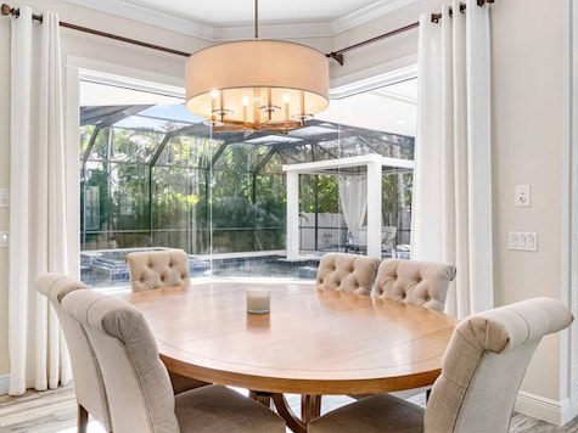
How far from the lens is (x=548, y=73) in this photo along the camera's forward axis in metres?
2.75

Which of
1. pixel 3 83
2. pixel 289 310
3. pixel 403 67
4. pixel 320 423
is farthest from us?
pixel 403 67

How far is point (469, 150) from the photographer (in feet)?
9.68

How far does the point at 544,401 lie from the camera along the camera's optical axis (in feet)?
9.11

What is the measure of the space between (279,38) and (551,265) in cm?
272

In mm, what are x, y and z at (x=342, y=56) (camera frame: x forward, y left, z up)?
(3968, -451, 1368)

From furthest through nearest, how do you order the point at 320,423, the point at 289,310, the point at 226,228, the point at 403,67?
the point at 226,228
the point at 403,67
the point at 289,310
the point at 320,423

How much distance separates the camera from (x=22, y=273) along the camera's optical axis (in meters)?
2.89

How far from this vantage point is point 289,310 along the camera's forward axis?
7.17ft

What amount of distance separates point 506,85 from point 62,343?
3.37 meters

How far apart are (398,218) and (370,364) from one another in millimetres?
2653

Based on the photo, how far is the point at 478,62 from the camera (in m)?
2.96

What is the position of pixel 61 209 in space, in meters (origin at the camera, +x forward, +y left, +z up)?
(3.03, 1.57, 0.05)

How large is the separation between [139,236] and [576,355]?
10.9 ft

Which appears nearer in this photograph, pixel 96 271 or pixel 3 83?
pixel 3 83

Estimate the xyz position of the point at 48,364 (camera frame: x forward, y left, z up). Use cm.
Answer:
(302, 166, -102)

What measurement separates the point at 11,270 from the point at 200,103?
1719mm

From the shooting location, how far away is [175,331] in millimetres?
1775

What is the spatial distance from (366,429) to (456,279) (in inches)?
65.5

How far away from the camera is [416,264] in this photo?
2.51m

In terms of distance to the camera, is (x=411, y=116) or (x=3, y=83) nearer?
(x=3, y=83)

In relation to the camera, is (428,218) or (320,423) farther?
(428,218)

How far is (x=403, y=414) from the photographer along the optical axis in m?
1.69
